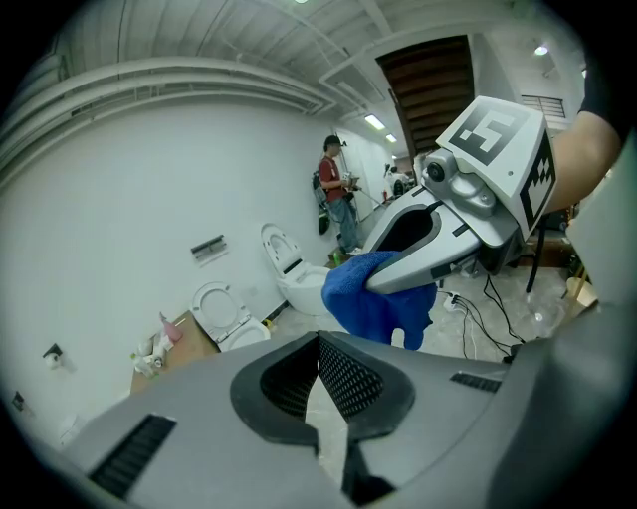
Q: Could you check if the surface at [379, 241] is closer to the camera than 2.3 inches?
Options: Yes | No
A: No
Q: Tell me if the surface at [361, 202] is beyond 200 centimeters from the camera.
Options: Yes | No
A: Yes
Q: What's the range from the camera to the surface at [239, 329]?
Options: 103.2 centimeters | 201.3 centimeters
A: 103.2 centimeters
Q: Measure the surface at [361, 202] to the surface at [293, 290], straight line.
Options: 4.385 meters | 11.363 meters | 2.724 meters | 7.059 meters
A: 2.724 meters
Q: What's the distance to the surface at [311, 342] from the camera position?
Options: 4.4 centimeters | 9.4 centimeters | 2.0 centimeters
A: 9.4 centimeters
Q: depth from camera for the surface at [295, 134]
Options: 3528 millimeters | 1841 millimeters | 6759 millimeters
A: 1841 millimeters
